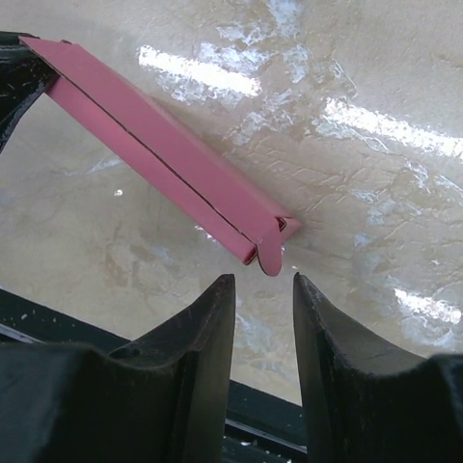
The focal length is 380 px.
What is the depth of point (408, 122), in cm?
21.9
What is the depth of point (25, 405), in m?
0.031
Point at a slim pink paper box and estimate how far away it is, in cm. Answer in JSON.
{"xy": [169, 156], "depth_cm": 15.6}
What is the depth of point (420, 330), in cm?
23.8
